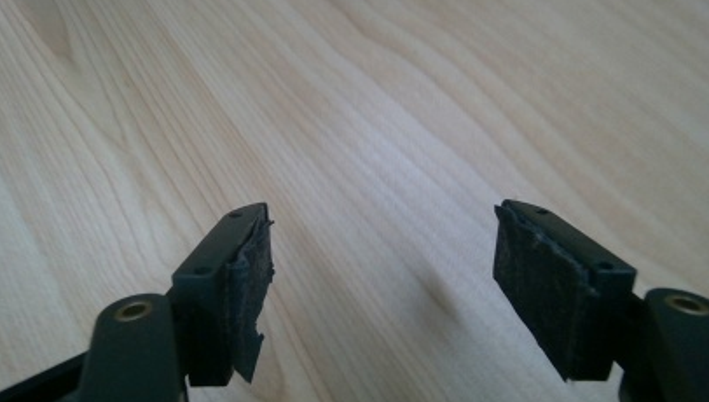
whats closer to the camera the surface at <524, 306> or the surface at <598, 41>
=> surface at <524, 306>
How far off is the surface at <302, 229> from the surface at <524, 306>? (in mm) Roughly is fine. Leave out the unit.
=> 74
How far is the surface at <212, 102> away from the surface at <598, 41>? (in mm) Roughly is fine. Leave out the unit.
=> 175
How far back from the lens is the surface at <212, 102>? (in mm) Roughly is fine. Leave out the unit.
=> 150
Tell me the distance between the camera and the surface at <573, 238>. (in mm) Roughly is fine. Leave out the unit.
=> 75
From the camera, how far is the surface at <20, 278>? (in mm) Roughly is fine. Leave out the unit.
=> 119
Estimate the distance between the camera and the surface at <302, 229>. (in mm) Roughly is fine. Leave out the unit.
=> 131
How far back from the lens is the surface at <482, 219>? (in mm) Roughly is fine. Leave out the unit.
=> 137
